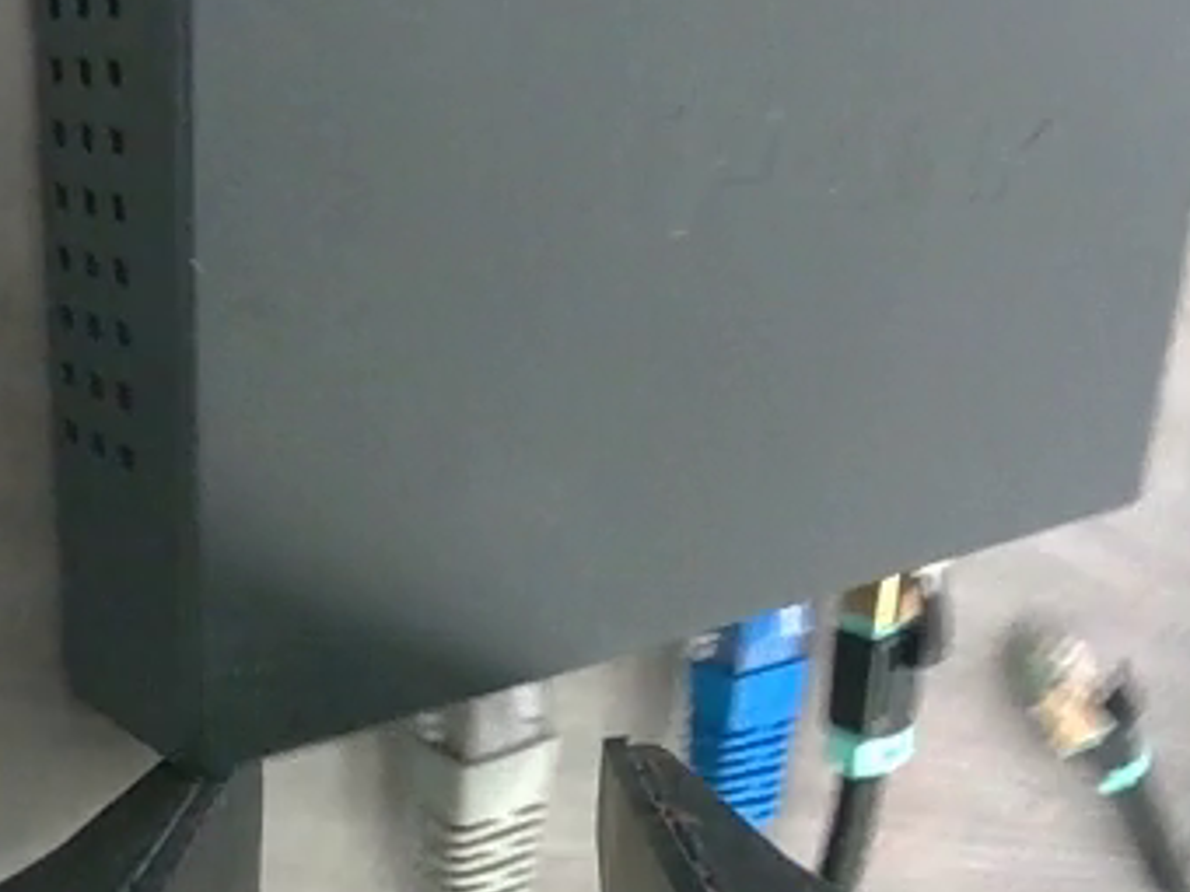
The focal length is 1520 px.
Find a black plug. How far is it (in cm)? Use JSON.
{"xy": [876, 666], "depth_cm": 19.8}
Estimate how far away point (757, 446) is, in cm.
15.2
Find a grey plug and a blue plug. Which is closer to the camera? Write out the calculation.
Grey plug: at (491, 809), depth ≈ 16.9 cm
Blue plug: at (747, 704), depth ≈ 19.4 cm
Comparison: 16.9 < 19.4
Closer: grey plug
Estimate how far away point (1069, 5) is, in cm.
16.5
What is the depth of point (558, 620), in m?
0.14
